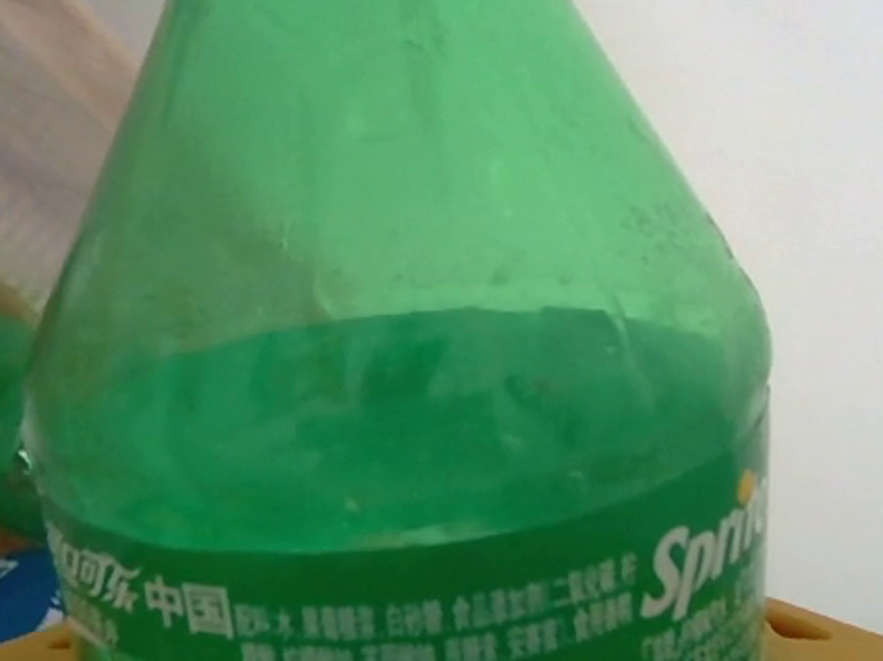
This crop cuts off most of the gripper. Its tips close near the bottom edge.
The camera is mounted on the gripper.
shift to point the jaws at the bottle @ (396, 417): left 3 mm, then up 43 mm
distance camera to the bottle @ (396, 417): 55 mm
